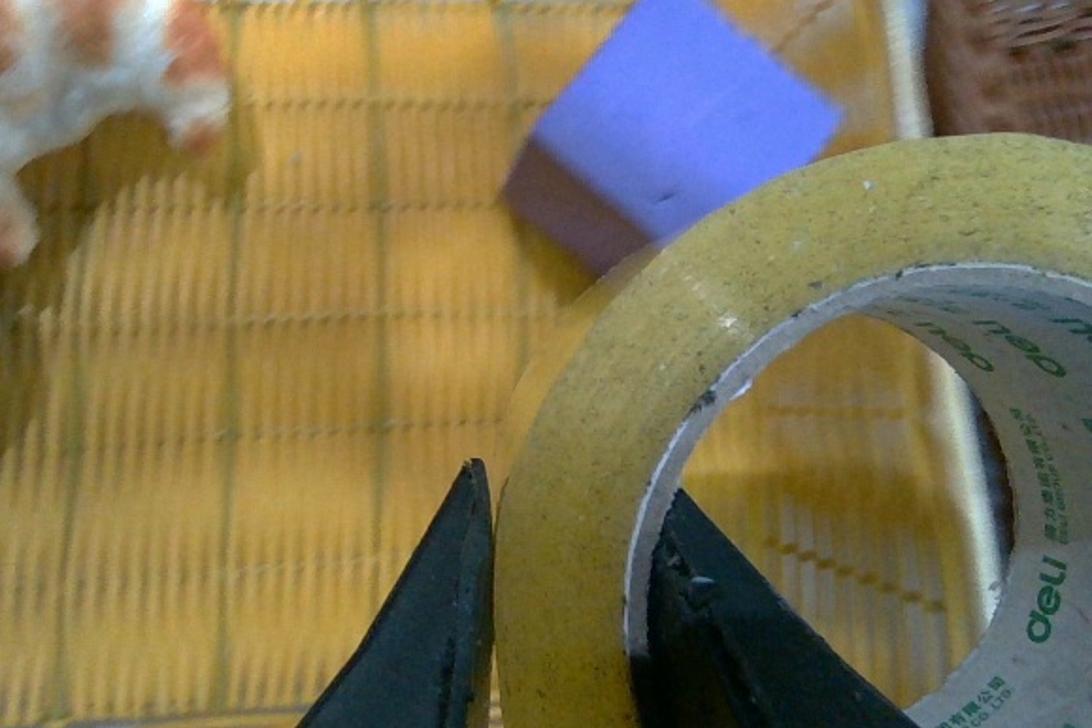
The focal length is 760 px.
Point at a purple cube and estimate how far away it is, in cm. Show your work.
Location: (678, 114)
Edge pixels: (578, 257), (756, 42)
Size in pixels = √((756 - 578)² + (257 - 42)²) = 279 px
Actual size ≈ 7.3 cm
Distance from the camera = focal length × actual size / size in pixels = 760 × 7.3 / 279 = 19.9 cm
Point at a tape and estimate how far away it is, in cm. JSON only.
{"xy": [770, 244], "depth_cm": 8.2}
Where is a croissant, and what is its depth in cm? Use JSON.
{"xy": [17, 55], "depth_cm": 18.4}
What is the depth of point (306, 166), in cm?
23.4
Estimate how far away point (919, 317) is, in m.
0.118
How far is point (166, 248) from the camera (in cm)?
22.7
